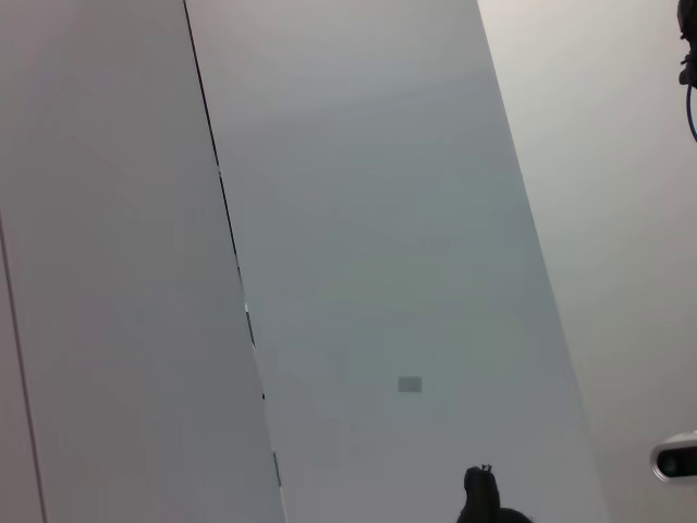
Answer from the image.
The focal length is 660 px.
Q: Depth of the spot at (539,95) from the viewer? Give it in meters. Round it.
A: 1.35 meters.
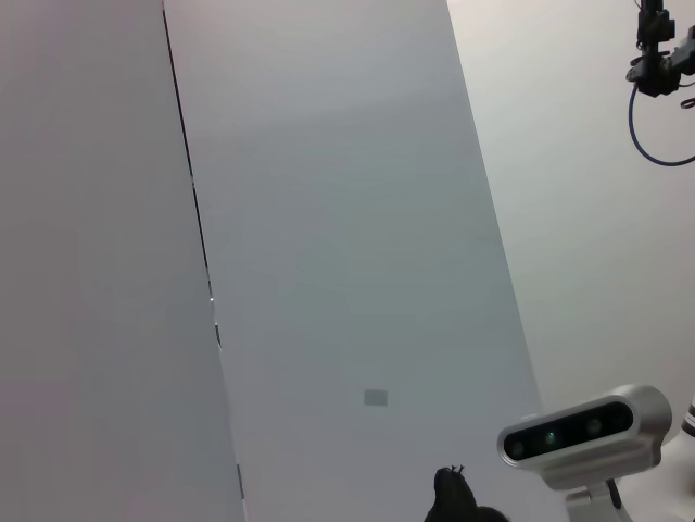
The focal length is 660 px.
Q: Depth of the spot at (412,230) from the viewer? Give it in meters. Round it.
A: 0.89 meters.
